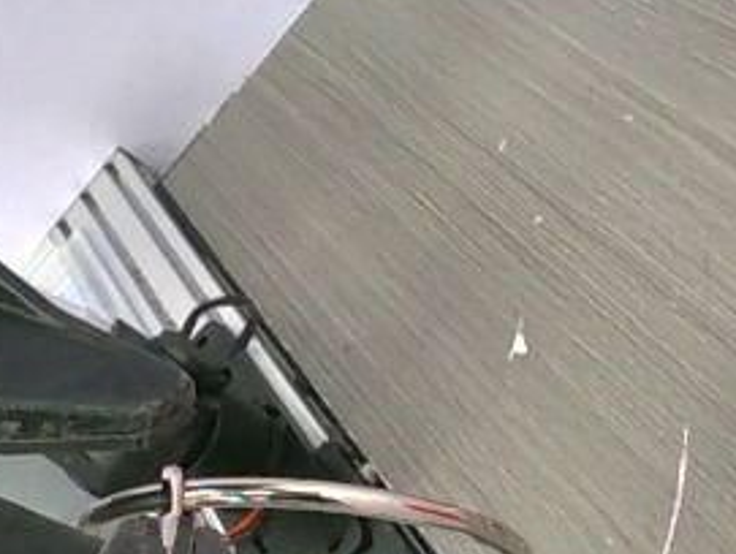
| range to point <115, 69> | 78.5 cm. |
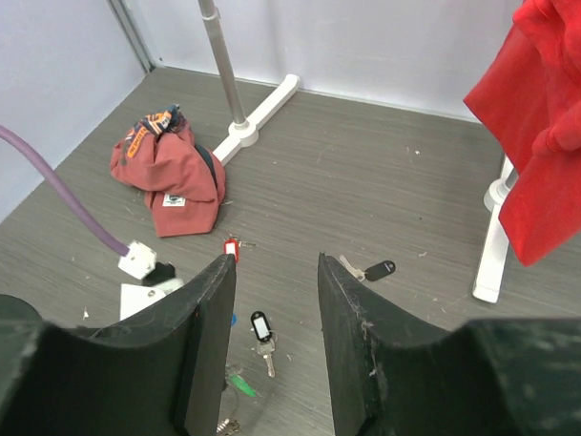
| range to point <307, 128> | 76.0 cm. |
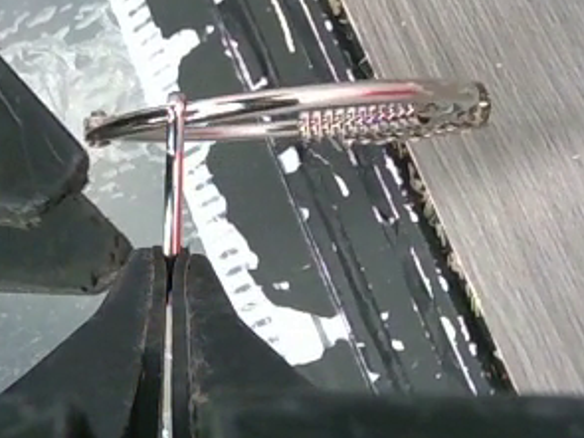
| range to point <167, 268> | 12.7 cm. |
